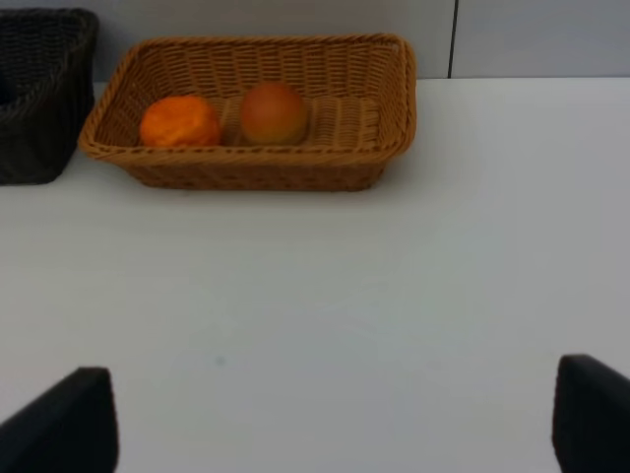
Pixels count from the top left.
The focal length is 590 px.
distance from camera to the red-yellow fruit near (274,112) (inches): 21.8
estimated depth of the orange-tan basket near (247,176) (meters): 0.536
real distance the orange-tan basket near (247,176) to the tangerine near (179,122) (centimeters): 7.7
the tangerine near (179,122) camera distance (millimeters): 532
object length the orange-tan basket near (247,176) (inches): 11.5
